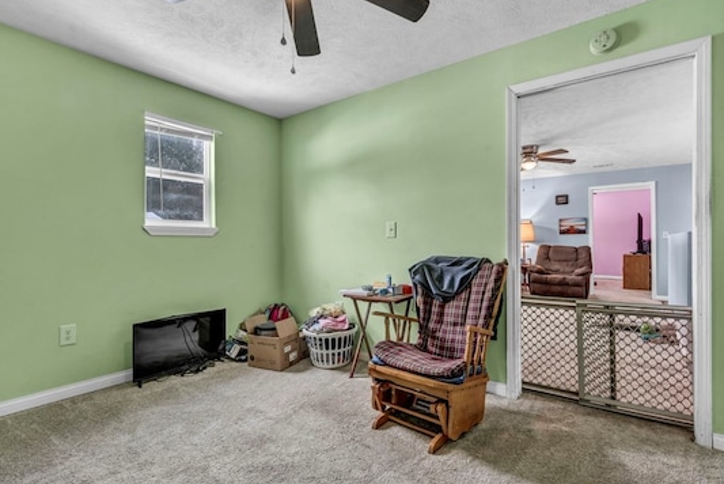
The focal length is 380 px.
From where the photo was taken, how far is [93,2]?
212 cm

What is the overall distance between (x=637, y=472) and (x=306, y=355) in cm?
248

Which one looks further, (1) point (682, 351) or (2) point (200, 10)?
(1) point (682, 351)

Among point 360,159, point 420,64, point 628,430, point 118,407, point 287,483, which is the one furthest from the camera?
point 360,159

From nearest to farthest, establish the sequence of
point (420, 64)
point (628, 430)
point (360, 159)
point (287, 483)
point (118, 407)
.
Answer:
point (287, 483) < point (628, 430) < point (118, 407) < point (420, 64) < point (360, 159)

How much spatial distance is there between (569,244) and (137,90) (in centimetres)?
753

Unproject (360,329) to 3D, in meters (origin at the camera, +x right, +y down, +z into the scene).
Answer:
(-0.01, 0.77, 3.25)

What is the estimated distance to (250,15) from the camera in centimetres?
223

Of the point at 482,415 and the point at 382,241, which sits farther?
the point at 382,241

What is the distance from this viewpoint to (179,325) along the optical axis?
307 centimetres

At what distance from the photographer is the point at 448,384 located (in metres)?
1.87

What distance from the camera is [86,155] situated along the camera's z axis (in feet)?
8.73

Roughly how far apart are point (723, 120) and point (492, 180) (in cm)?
117

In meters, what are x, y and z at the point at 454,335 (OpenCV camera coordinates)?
(0.59, 0.59, 2.36)

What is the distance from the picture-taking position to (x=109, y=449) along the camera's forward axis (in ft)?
6.17

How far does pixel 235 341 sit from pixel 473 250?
2.25 metres

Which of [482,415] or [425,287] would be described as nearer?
[482,415]

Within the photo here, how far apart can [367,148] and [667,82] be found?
249 cm

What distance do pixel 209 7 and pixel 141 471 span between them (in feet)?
7.85

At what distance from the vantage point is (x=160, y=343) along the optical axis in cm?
294

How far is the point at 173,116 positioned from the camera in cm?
315

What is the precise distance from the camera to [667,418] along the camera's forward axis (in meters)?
2.07

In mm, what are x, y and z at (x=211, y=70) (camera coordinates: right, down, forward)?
(-1133, -1289, 2914)
